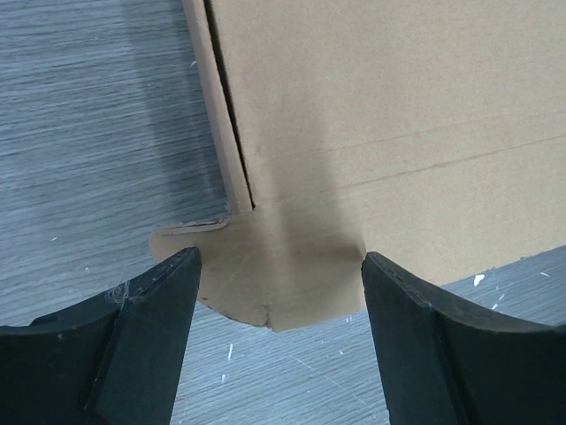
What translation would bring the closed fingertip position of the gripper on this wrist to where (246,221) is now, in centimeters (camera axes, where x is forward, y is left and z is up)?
(-1.1, 1.3, 1.4)

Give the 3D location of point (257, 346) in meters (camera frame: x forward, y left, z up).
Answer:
(0.213, 0.016, -0.082)

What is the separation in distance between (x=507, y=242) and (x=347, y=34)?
0.128 m

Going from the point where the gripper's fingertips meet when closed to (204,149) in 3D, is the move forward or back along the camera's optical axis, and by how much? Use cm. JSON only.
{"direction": "forward", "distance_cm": 4.2}

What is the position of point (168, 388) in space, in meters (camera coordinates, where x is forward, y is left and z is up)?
(0.111, 0.037, -0.056)

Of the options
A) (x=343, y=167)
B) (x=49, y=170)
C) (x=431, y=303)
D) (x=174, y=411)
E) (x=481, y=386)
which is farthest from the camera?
(x=174, y=411)

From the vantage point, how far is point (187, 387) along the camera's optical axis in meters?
0.204

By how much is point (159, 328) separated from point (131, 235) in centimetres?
9.8

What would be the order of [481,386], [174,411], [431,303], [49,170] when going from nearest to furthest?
[481,386] → [431,303] → [49,170] → [174,411]

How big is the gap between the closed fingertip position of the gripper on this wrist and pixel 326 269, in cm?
2.2

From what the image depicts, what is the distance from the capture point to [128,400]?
83 mm

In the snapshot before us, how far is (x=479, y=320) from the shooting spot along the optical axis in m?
0.073

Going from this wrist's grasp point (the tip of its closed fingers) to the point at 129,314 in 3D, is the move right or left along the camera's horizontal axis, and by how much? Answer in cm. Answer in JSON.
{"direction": "left", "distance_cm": 3.5}

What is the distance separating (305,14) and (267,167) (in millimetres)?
62

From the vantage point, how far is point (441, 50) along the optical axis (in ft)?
0.499

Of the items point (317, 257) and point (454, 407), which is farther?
point (317, 257)

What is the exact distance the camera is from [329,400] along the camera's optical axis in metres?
0.231

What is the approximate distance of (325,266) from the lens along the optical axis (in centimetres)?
14.9

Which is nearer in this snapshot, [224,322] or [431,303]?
[431,303]

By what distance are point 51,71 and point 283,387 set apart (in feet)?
0.722

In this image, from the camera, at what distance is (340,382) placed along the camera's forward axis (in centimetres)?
23.1

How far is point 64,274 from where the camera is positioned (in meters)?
0.180

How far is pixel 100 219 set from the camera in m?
0.181

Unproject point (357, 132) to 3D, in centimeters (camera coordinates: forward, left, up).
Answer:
(14.6, -3.1, 3.4)

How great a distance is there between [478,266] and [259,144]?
12.5 cm

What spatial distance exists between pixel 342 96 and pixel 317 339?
0.152m
